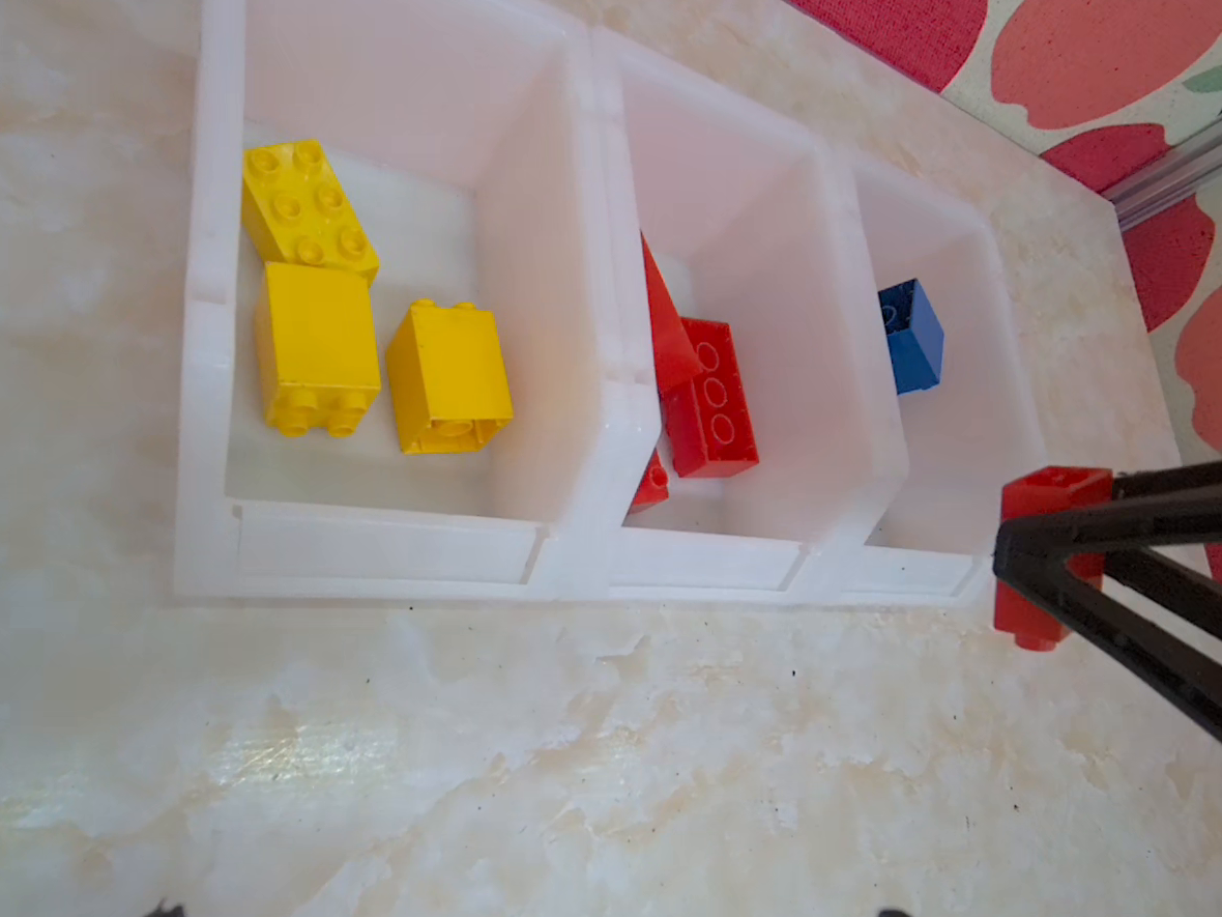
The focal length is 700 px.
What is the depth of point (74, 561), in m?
0.203
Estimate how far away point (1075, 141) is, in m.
0.637
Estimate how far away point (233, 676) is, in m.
0.215
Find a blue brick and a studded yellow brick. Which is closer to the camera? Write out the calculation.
Blue brick: pixel (917, 337), depth ~ 32.0 cm
Studded yellow brick: pixel (302, 225), depth ~ 23.6 cm
Comparison: 23.6 < 32.0
Closer to the camera: studded yellow brick
